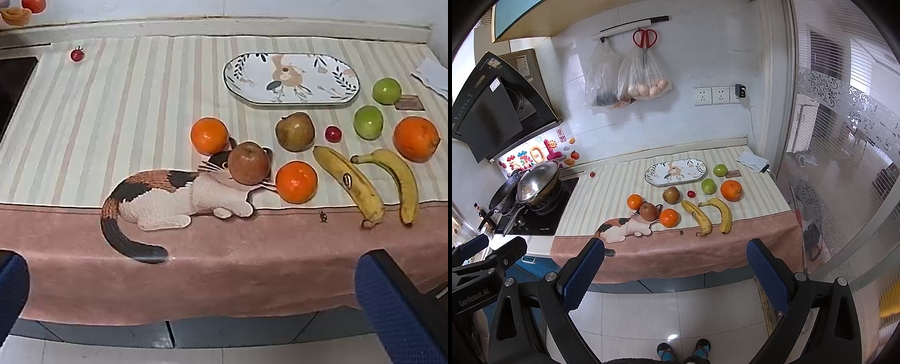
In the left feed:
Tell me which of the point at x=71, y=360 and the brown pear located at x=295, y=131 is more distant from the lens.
point at x=71, y=360
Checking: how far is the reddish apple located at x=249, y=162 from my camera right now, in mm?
588
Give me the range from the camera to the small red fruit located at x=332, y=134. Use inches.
26.8
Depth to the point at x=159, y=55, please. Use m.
0.819
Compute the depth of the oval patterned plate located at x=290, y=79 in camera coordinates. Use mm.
773
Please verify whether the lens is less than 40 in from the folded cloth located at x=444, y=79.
yes
